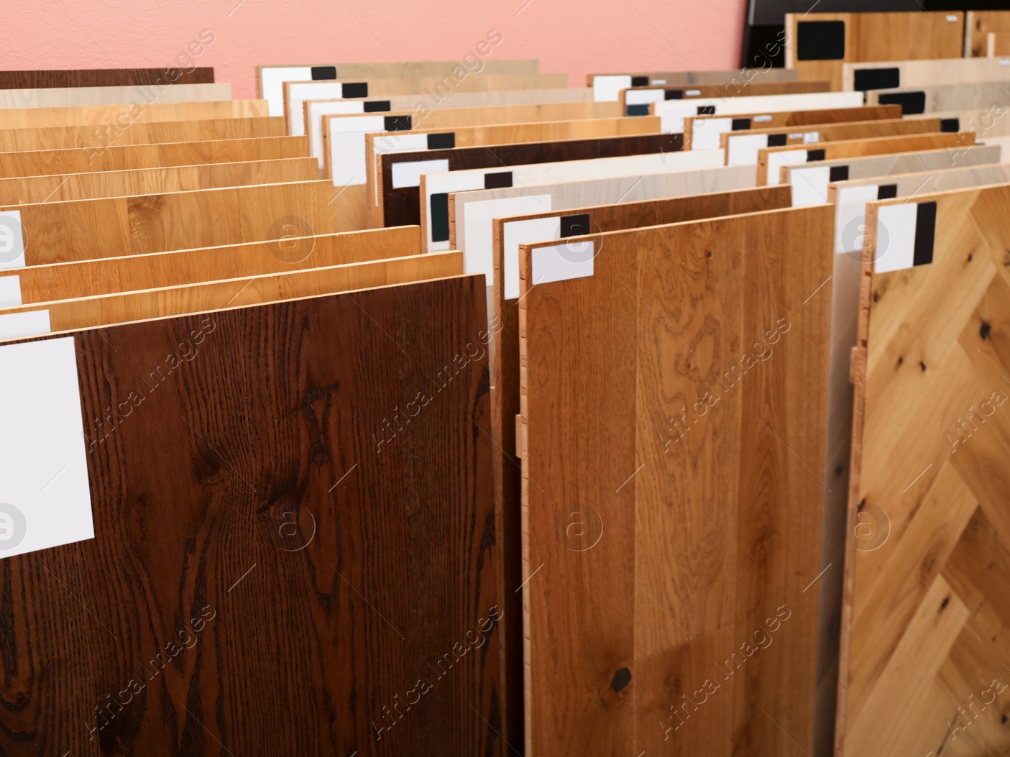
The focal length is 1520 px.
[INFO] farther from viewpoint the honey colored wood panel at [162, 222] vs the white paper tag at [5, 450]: The honey colored wood panel.
